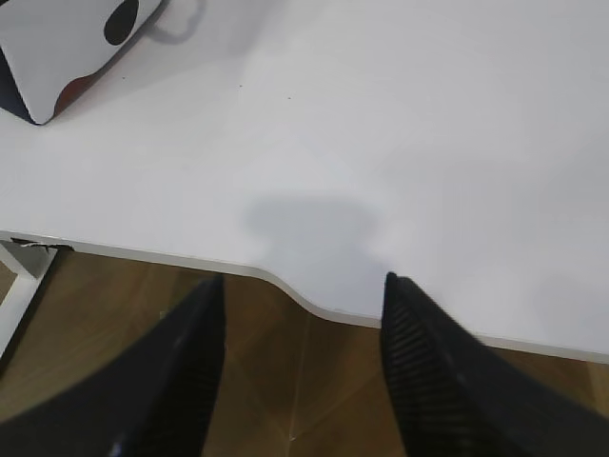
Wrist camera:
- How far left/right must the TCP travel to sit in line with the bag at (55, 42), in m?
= 0.190 left
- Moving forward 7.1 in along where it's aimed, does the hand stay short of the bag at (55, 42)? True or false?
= True
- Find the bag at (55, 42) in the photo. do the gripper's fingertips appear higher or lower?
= Lower
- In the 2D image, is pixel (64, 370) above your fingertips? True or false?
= False
